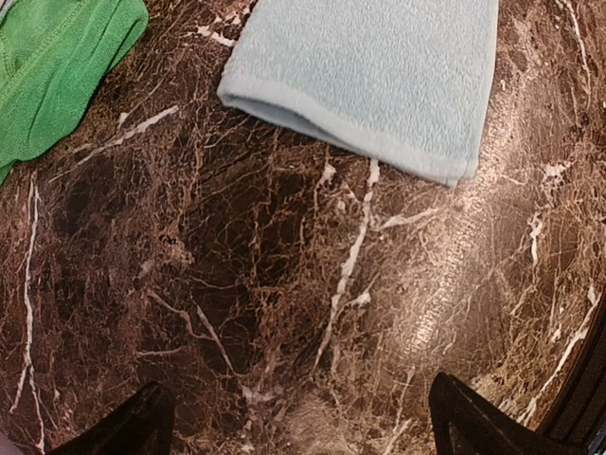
The towel near x=385, y=80 sits 17 centimetres from the camera.
Relative to the gripper, the towel near x=385, y=80 is on the right.
